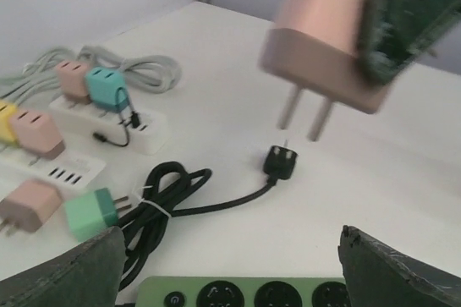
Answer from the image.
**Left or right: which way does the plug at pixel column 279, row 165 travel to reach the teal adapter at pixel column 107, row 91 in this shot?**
Left.

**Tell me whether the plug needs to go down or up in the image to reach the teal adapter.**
Up.

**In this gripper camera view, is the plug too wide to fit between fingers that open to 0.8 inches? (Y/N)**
Y.

